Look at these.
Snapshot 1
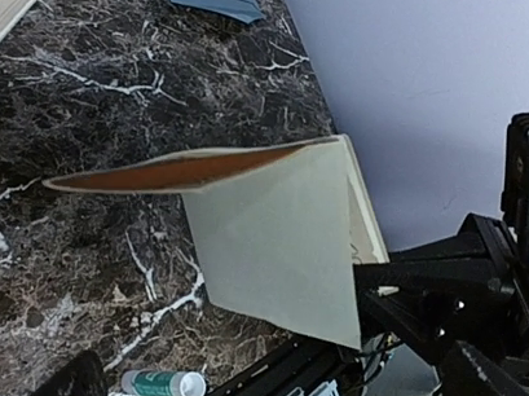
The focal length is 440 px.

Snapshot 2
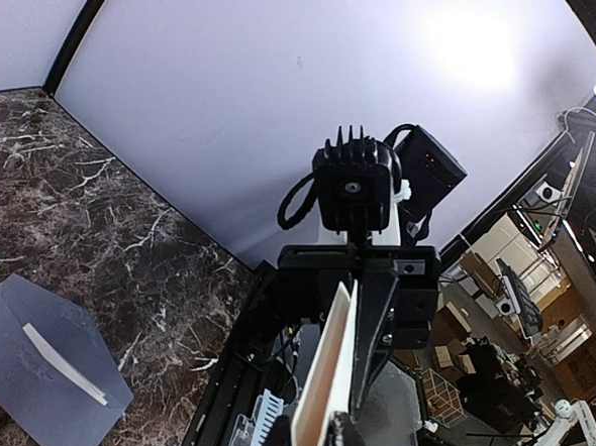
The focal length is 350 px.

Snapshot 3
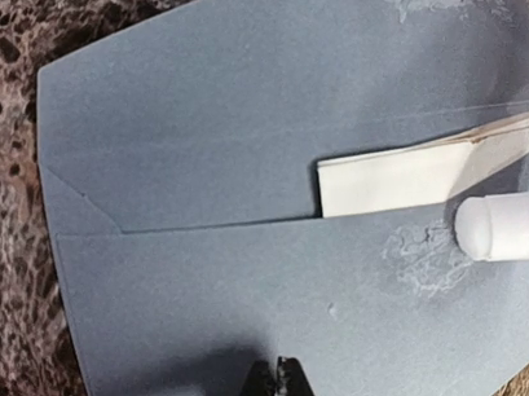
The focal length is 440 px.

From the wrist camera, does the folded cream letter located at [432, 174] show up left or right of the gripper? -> Right.
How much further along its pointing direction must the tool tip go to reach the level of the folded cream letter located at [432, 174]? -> 5.0 cm.
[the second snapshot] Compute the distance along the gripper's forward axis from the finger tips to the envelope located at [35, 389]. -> 11.7 cm.
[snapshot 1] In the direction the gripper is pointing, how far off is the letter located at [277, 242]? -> 12.7 cm.
